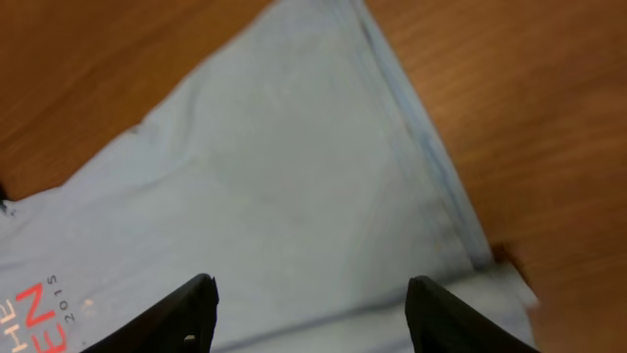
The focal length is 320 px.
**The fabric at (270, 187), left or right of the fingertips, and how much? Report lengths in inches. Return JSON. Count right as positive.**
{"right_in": -1.4}

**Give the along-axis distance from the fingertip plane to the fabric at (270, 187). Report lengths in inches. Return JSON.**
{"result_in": 6.7}

